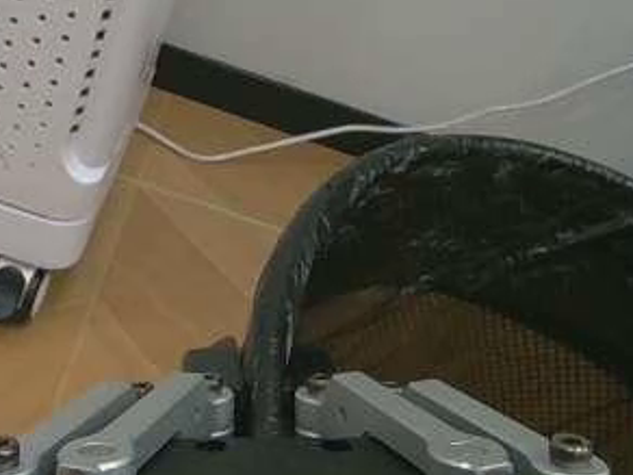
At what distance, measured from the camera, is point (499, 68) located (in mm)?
1046

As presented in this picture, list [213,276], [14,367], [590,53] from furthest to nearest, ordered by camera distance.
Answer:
[590,53] → [213,276] → [14,367]

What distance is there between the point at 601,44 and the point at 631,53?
37 mm

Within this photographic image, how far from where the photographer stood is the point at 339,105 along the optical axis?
3.508 feet

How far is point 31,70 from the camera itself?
1.706 ft

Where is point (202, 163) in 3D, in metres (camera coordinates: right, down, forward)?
(-0.127, -0.082, 0.942)

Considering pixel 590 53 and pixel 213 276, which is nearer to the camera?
pixel 213 276

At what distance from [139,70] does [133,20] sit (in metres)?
0.050

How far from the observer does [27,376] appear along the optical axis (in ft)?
1.946

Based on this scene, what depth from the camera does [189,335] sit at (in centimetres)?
69.7

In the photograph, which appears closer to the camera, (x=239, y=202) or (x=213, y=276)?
(x=213, y=276)

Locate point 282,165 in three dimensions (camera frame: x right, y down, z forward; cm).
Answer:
(-4.1, -8.5, 100.8)

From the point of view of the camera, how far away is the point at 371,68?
1.046m

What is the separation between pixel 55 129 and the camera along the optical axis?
0.543m

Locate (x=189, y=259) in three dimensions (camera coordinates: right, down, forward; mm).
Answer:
(-118, 20, 787)

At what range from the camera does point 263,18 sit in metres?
1.012

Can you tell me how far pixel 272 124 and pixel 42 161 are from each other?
0.541m

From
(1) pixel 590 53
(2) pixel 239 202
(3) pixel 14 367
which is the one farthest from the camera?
(1) pixel 590 53

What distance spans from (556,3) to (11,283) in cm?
70.9

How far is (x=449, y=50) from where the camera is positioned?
103.4 centimetres

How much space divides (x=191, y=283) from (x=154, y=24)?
0.264 meters

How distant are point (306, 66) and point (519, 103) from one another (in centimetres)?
26.3
